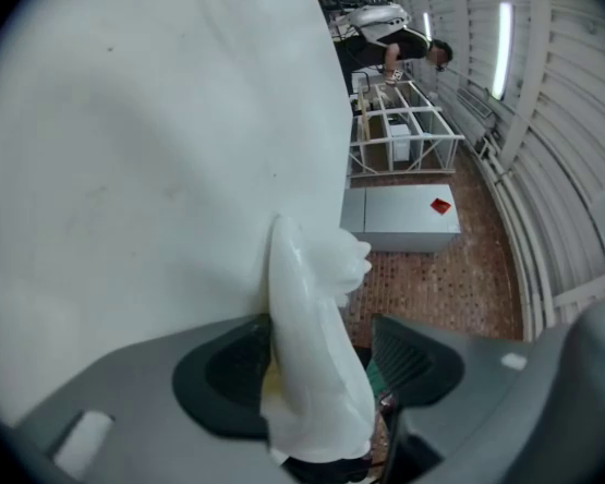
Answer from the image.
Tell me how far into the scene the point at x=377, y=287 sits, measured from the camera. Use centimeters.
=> 159.6
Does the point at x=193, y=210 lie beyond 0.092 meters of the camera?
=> no
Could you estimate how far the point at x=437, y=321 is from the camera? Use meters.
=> 1.195
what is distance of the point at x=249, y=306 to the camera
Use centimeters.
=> 9.7
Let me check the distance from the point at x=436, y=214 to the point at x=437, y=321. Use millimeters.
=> 1022
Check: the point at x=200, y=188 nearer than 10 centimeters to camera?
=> yes
